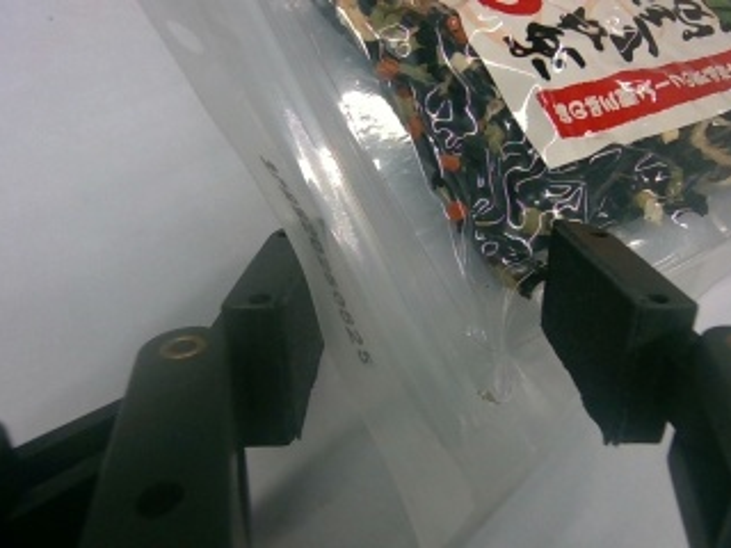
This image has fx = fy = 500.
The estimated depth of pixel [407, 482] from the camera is 4in.
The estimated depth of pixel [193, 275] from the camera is 4in.
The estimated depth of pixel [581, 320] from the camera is 3in.
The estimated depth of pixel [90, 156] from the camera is 4in.
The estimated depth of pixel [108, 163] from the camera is 4in.
